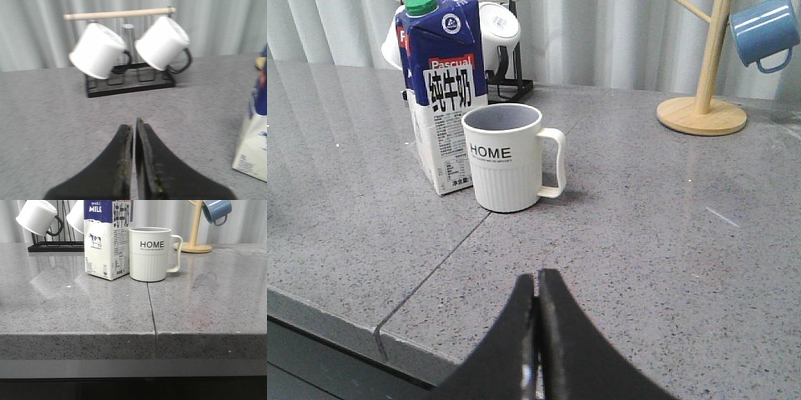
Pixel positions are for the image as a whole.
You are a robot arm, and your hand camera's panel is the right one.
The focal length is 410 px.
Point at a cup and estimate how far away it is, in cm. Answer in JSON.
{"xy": [507, 157], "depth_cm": 40.4}
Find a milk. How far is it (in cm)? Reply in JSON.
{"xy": [444, 92], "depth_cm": 41.9}
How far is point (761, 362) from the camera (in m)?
0.278
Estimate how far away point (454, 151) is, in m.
0.457
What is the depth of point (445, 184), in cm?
47.2
